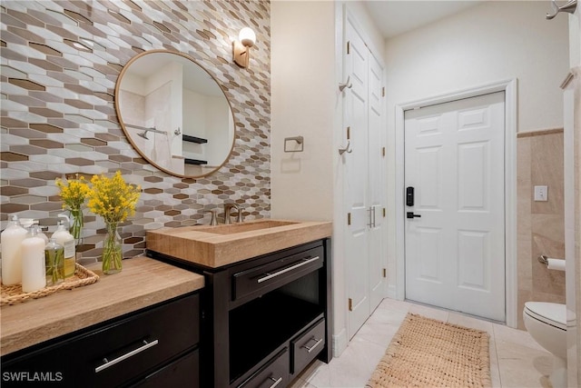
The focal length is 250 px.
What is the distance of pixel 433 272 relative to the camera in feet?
8.24

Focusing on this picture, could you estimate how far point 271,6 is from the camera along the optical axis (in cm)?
213

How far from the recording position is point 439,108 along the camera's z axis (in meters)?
2.48

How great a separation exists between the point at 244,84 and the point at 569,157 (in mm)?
1898

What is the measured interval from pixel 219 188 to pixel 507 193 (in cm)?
239

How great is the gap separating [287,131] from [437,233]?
1822mm

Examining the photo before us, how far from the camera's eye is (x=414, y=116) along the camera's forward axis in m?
2.62

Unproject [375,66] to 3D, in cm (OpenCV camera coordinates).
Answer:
(85, -128, 248)

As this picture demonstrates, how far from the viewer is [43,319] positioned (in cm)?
60

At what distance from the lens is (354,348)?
1829 mm

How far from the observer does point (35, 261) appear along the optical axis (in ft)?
2.51

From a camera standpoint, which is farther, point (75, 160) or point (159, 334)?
point (75, 160)

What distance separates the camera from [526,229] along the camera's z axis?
201 cm

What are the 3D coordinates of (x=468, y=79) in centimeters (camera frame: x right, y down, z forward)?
(166, -107, 230)

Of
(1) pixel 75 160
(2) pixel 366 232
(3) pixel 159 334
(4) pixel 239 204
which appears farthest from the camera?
(2) pixel 366 232

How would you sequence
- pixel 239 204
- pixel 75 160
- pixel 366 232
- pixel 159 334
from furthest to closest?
pixel 366 232
pixel 239 204
pixel 75 160
pixel 159 334

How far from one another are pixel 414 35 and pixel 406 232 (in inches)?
81.5

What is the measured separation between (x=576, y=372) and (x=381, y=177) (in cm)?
183

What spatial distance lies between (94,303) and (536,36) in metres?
3.29

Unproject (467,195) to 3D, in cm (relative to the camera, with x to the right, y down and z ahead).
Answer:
(167, 2, 233)

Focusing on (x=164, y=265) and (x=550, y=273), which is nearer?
(x=164, y=265)

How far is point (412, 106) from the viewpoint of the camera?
2.59m

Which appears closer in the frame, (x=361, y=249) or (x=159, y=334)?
(x=159, y=334)
